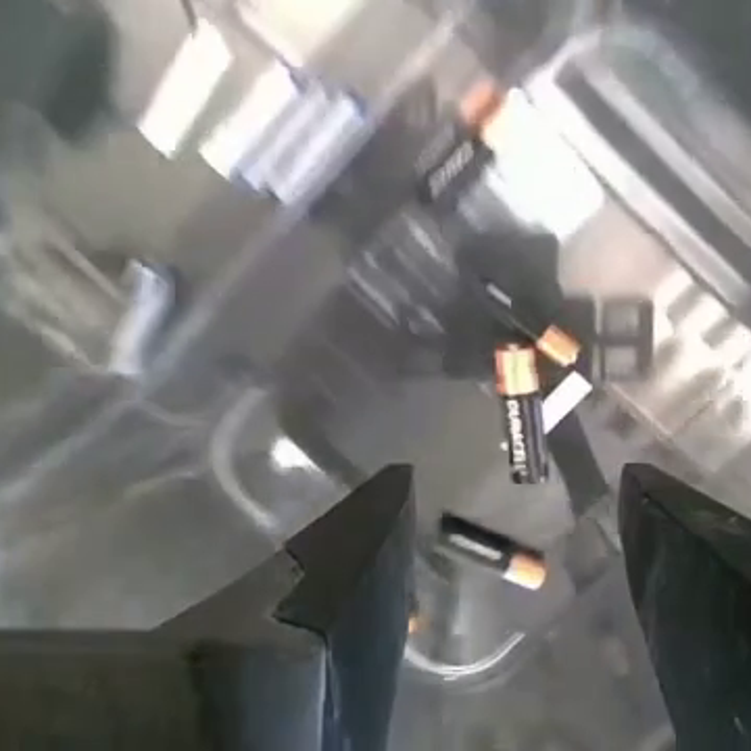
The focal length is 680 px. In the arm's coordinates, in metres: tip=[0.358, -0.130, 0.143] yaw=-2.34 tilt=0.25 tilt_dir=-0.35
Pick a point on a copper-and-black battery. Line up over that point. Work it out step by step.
Copper-and-black battery: at (514, 355)
Spot straight below the gripper: (514, 382)
Error right in the image ≈ -0.001 m
Error up in the image ≈ 0.009 m
Image right, in the arm's axes = (cos(yaw), sin(yaw)) = (cos(-2.34), sin(-2.34)) = (-0.696, -0.718)
Image up, in the arm's axes = (-sin(yaw), cos(yaw)) = (0.718, -0.696)
Move = error right * image right + error up * image up = -0.001 * (-0.696, -0.718) + 0.009 * (0.718, -0.696) = (0.007, -0.006) m
New position = tip + move = (0.358, -0.130) + (0.007, -0.006) = (0.365, -0.136) m
Length of the move = sqrt(0.007^2 + (-0.006)^2) = 0.009 m
Lined up already (within 0.02 m)? 0.009 < 0.02, so yes
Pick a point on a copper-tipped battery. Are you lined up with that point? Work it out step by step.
Copper-tipped battery: at (476, 543)
Spot straight below the gripper: (514, 382)
Error right in the image ≈ -0.014 m
Error up in the image ≈ -0.065 m
Image right, in the arm's axes = (cos(yaw), sin(yaw)) = (cos(-2.34), sin(-2.34)) = (-0.696, -0.718)
Image up, in the arm's axes = (-sin(yaw), cos(yaw)) = (0.718, -0.696)
Move = error right * image right + error up * image up = -0.014 * (-0.696, -0.718) + (-0.065) * (0.718, -0.696) = (-0.037, 0.055) m
New position = tip + move = (0.358, -0.130) + (-0.037, 0.055) = (0.321, -0.075) m
Length of the move = sqrt((-0.037)^2 + 0.055^2) = 0.066 m
Lined up (within 0.02 m)? 0.066 >= 0.02, so no
